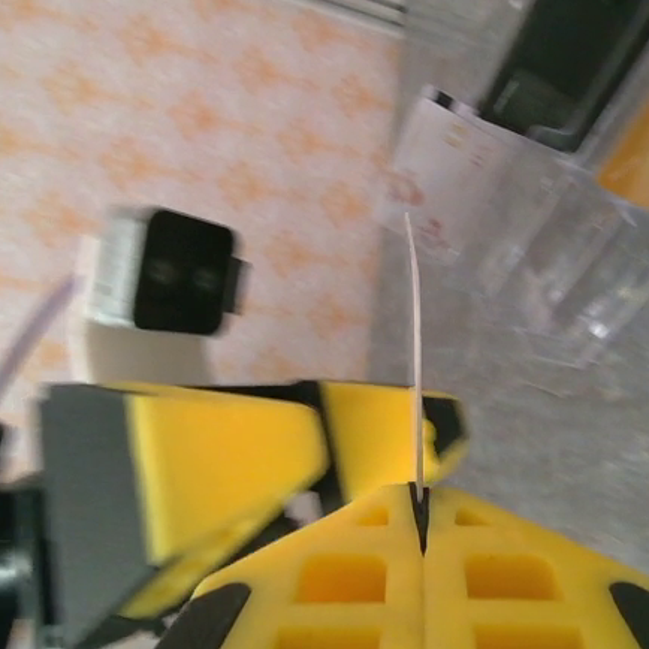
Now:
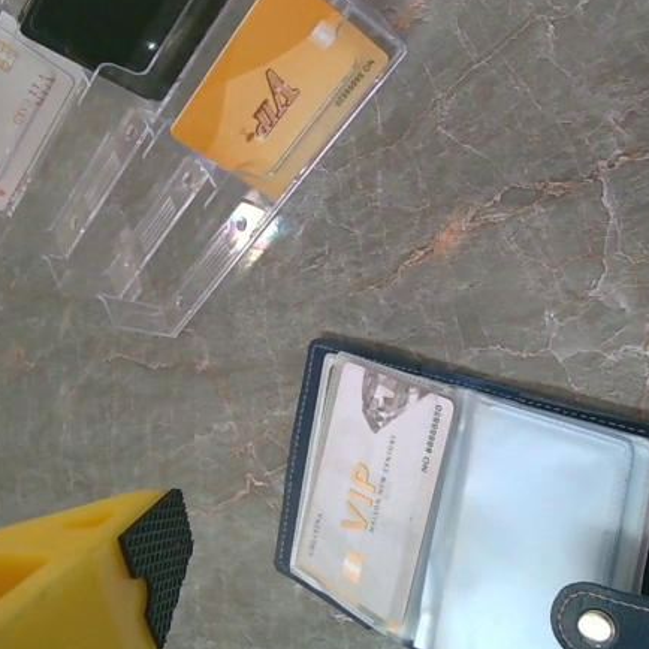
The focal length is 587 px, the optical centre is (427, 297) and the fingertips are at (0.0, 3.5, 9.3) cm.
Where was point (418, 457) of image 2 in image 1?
out of view
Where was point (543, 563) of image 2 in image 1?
out of view
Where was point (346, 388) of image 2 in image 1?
out of view
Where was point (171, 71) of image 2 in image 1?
[594, 125]
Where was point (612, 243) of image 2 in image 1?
out of view
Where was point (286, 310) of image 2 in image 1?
out of view
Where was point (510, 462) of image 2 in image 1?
out of view
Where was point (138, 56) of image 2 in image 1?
[566, 117]
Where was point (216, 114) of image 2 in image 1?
[638, 158]
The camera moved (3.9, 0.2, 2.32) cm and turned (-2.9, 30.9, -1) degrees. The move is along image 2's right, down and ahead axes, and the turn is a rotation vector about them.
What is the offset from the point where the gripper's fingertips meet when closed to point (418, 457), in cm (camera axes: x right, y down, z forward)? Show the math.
In image 1: out of view, so can't triangulate
Depth: about 21.3 cm
Right of the camera = (x - centre x) * depth / focal length = (418 - 427) * 21.3 / 587 = -0.3 cm
Down from the camera = (y - centre y) * depth / focal length = (457 - 297) * 21.3 / 587 = 5.8 cm
Offset = (right, down, depth) - fingertips = (-0.3, 5.8, 21.3) - (0.0, 3.5, 9.3) = (-0.3, 2.3, 12.0) cm
Would closing now pinch that exact spot? no
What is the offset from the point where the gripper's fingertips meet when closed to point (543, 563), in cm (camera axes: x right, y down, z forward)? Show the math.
In image 1: out of view, so can't triangulate
Depth: about 18.5 cm
Right of the camera = (x - centre x) * depth / focal length = (543 - 427) * 18.5 / 587 = 3.7 cm
Down from the camera = (y - centre y) * depth / focal length = (563 - 297) * 18.5 / 587 = 8.4 cm
Offset = (right, down, depth) - fingertips = (3.7, 8.4, 18.5) - (0.0, 3.5, 9.3) = (3.7, 4.9, 9.2) cm
Would closing now pinch that exact spot? no
